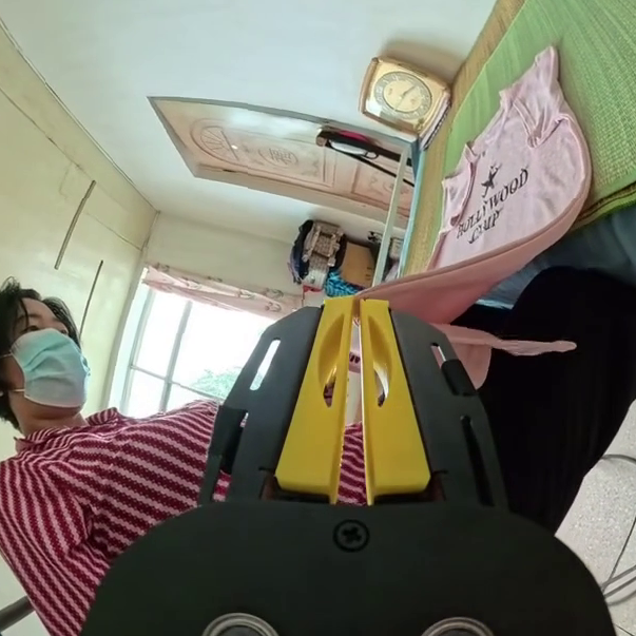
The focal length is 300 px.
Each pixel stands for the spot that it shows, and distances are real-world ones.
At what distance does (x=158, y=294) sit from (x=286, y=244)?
1.649 m

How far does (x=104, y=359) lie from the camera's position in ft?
9.539

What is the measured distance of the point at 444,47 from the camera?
728 mm

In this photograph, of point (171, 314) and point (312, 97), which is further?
point (171, 314)

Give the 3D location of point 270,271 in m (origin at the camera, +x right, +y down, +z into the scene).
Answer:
(-0.504, -0.481, 3.074)

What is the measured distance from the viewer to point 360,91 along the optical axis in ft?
3.518

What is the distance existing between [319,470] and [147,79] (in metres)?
2.014

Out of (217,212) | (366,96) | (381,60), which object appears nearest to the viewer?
(381,60)

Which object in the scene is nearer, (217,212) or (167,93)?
(167,93)

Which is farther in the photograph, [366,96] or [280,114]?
[280,114]

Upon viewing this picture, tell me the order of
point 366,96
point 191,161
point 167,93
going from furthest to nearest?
point 191,161 → point 167,93 → point 366,96

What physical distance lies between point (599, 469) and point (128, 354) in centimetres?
405.6

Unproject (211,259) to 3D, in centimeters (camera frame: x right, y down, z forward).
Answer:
(-115.9, -61.2, 307.9)

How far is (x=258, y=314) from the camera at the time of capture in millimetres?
2932

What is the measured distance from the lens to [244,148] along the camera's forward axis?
177.2 cm

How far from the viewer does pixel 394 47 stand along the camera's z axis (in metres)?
0.804

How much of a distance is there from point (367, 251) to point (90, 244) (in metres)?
2.540

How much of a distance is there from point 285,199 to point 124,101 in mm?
1405

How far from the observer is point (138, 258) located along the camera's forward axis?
3.034 meters

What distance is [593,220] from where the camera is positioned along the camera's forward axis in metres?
0.219

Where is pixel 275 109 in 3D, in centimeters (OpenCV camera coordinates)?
(-24.9, -108.0, 132.3)

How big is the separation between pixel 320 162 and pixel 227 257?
1.693m

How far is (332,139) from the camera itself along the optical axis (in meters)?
1.364
